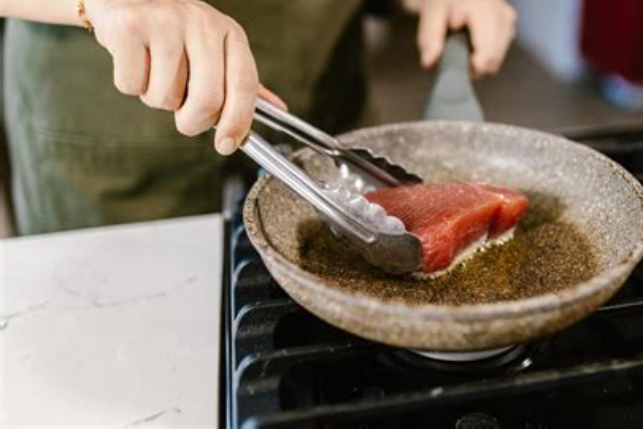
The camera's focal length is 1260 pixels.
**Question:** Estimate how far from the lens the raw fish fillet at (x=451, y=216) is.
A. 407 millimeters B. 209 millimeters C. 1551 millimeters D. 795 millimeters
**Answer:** D

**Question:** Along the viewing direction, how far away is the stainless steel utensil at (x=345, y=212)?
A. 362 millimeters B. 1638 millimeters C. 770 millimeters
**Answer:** C

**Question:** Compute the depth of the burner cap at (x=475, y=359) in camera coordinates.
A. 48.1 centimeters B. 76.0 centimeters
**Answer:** B

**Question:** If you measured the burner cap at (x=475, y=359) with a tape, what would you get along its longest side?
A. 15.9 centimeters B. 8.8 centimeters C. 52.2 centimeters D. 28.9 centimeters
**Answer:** B

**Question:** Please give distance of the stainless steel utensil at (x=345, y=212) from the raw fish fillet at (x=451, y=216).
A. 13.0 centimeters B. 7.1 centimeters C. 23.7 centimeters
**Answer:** B

